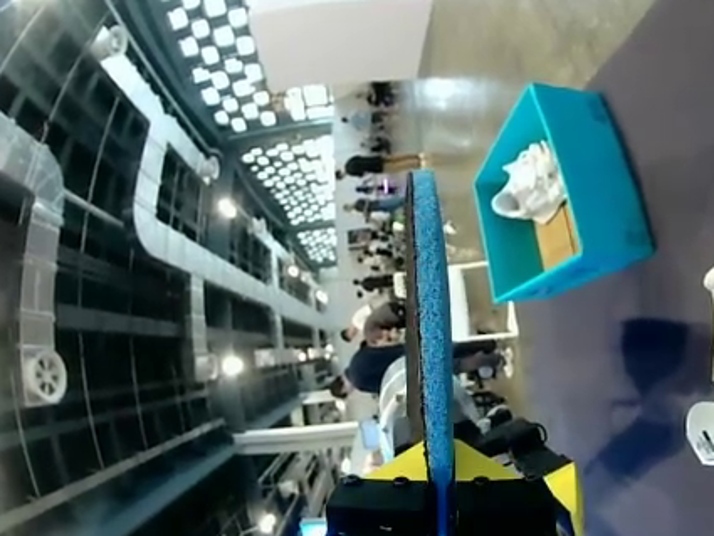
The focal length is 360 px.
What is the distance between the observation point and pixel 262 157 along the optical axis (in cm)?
765.7

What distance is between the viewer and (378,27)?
4.66 metres

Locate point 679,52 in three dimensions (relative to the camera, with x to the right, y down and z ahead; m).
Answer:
(0.383, -0.313, 0.251)

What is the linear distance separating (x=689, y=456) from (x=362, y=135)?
765.6 cm

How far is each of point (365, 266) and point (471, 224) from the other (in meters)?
3.75

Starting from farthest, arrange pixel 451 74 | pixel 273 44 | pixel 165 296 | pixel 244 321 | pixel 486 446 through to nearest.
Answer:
pixel 244 321, pixel 165 296, pixel 273 44, pixel 451 74, pixel 486 446

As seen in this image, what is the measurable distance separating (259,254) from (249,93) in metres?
3.63

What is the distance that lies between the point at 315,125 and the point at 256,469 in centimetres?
736.7

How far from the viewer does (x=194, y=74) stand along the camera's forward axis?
554.9 cm

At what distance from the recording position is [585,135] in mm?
426

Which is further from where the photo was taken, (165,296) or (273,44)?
(165,296)

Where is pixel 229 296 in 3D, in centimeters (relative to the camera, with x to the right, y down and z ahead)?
(-275.4, 52.9, 722.0)

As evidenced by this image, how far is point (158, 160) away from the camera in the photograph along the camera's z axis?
539.2 centimetres

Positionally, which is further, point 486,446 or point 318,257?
point 318,257

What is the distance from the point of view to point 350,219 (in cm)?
740.0

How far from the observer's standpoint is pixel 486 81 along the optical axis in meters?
2.81

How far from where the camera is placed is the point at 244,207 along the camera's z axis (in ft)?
26.01

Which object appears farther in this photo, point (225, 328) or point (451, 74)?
point (225, 328)

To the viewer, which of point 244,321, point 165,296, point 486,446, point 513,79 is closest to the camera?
point 486,446

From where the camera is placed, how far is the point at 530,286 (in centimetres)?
56.1

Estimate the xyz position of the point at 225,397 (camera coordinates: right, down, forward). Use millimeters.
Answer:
(-2812, 2496, 6600)

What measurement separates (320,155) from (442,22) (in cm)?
420.0

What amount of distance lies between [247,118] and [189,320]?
13.898ft
